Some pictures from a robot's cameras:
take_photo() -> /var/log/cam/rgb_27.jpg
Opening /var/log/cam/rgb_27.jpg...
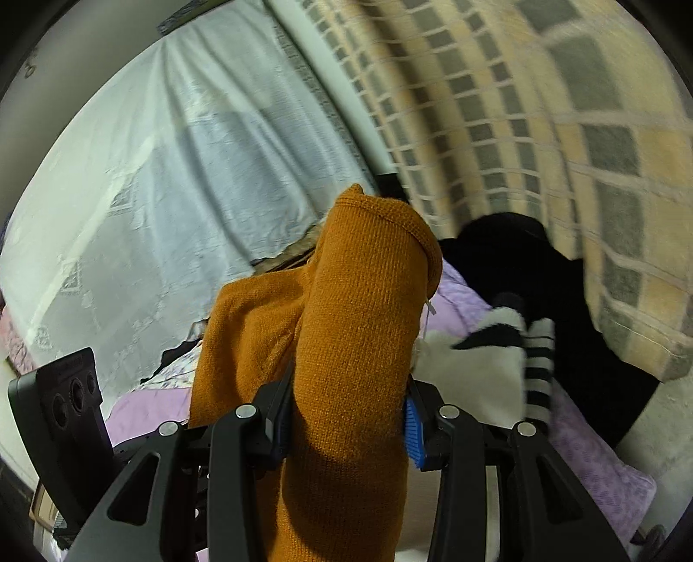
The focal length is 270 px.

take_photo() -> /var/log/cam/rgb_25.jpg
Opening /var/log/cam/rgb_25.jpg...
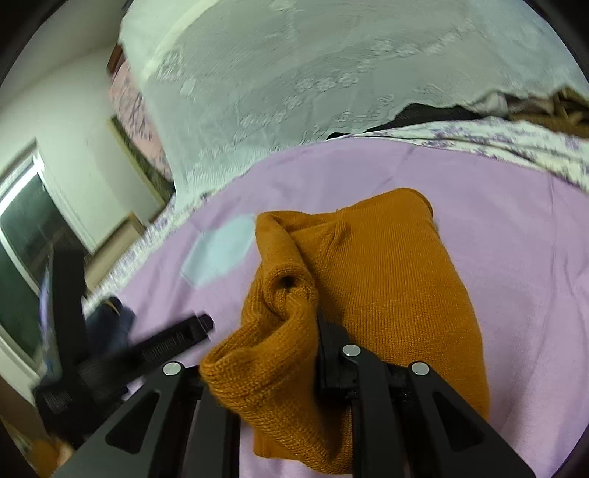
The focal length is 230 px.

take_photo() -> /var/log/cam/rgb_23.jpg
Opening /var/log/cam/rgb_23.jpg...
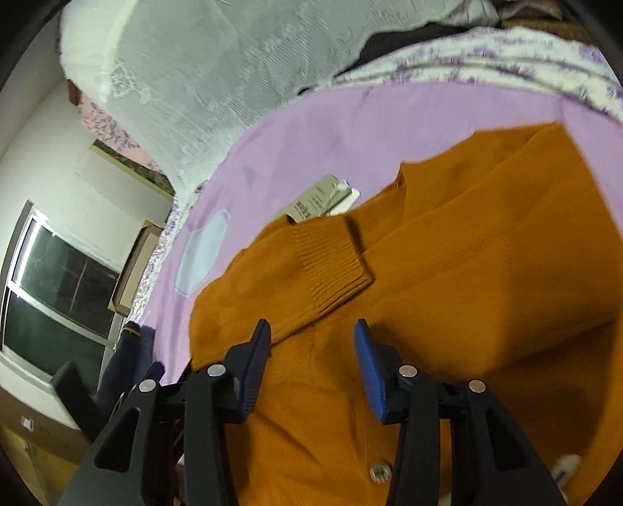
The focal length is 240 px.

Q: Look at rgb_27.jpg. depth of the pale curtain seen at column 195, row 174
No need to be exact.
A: Depth: 65cm.
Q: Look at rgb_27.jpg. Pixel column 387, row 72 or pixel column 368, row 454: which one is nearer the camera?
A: Looks like pixel column 368, row 454.
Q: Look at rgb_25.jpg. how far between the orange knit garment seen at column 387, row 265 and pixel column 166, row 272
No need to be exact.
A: Around 41cm.
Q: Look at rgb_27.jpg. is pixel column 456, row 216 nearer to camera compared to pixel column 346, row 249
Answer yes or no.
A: No
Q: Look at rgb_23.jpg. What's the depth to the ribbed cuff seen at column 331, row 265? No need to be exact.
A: 16cm, roughly.
